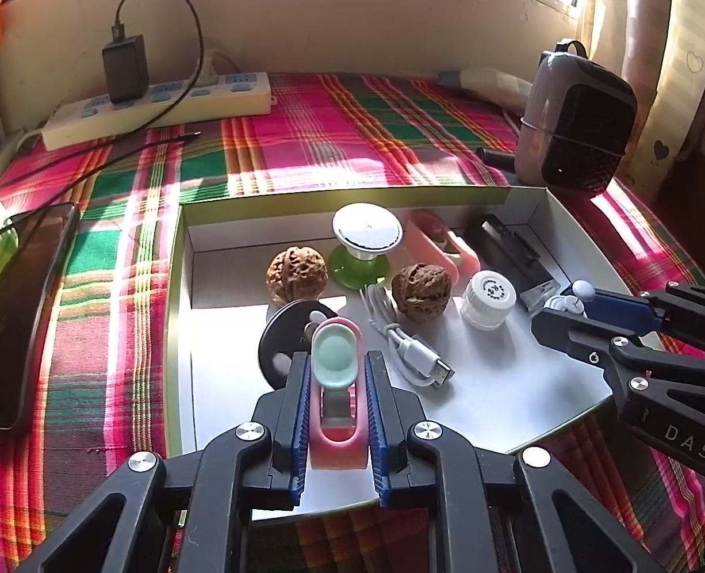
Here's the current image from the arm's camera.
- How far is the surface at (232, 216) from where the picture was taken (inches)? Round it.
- 7 inches
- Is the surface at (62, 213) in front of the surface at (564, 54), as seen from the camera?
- yes
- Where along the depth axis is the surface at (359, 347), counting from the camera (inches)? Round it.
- 5 inches
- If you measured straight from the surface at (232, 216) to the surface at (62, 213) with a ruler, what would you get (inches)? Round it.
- 5 inches
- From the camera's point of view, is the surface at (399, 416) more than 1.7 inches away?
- yes
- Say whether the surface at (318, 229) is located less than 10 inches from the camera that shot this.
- yes
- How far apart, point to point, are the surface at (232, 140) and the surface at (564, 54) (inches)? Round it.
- 11 inches
